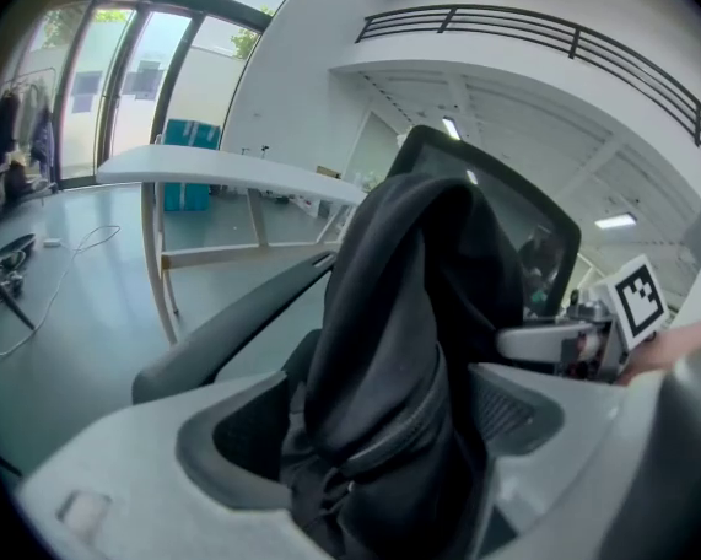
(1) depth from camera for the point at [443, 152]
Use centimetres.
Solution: 31.3
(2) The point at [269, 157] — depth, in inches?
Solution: 97.6
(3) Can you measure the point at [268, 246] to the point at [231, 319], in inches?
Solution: 22.8
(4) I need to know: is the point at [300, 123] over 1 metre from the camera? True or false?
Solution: True.
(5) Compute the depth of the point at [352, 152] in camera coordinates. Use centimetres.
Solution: 337.4
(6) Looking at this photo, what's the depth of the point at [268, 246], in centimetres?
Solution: 69.5
